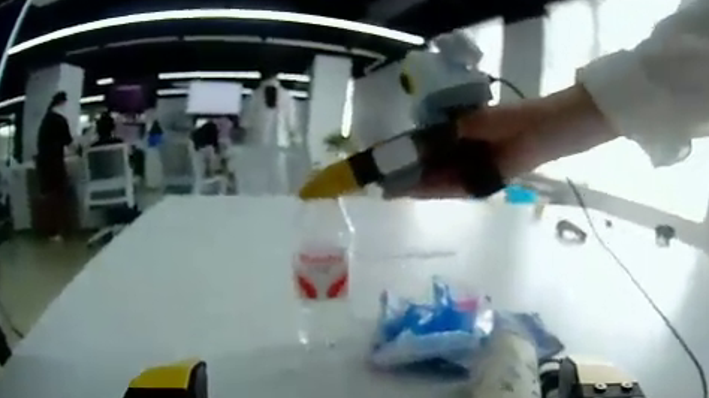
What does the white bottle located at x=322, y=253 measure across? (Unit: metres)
0.05
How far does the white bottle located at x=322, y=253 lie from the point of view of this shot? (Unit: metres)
0.26
